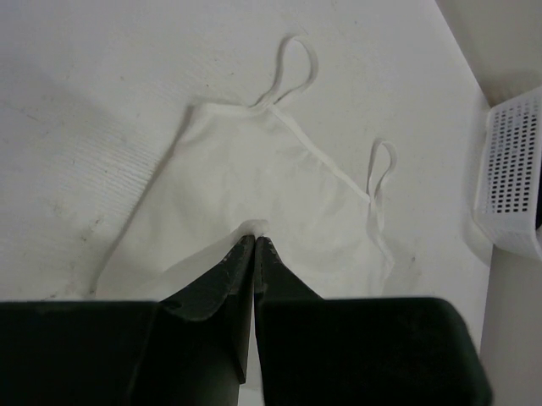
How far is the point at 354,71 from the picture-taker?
396mm

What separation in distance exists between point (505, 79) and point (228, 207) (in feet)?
2.418

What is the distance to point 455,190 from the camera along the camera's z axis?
0.607m

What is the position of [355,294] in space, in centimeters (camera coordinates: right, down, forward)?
(11.0, 10.6, 40.0)

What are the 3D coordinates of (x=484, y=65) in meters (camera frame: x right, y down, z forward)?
(0.456, -0.295, 0.676)

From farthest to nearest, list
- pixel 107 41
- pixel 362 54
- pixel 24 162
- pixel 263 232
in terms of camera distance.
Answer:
pixel 362 54 > pixel 263 232 > pixel 107 41 > pixel 24 162

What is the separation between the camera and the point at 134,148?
228 mm

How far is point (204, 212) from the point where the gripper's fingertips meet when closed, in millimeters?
123

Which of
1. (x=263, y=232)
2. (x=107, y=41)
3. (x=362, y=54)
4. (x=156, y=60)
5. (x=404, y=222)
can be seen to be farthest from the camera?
(x=404, y=222)

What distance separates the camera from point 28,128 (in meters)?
0.189

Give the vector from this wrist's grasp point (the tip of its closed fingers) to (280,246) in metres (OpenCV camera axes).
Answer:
(0.020, 0.021, 0.169)

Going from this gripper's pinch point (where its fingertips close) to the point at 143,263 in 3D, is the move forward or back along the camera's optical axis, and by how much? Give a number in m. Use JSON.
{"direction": "forward", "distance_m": 0.084}

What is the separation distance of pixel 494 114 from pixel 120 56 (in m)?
0.784

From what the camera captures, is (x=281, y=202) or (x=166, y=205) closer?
(x=166, y=205)

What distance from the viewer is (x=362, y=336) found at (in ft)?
0.104

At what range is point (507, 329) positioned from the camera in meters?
0.730

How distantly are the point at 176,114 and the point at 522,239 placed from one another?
2.228 feet

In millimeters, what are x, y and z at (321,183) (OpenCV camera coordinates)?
(61, -26, 356)

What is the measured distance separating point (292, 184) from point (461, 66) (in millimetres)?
517

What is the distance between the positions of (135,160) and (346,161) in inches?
9.64

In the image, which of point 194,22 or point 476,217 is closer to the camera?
point 194,22

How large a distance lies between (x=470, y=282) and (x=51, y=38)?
761 millimetres

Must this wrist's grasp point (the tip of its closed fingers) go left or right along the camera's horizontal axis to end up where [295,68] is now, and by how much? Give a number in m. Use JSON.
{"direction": "right", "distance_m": 0.035}

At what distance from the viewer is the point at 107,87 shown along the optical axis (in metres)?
0.216

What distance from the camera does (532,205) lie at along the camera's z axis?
57.9 centimetres

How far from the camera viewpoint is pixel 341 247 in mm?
381

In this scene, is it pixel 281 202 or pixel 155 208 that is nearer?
pixel 155 208
